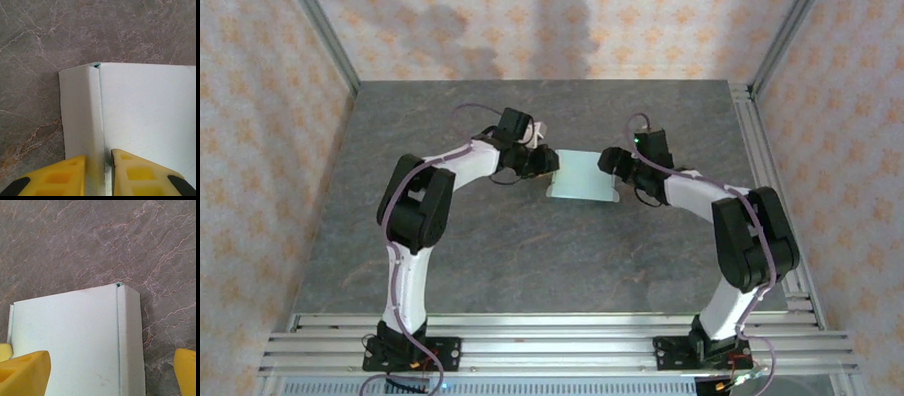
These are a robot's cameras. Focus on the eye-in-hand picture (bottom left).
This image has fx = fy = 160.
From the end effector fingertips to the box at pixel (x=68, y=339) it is 5.8 cm.
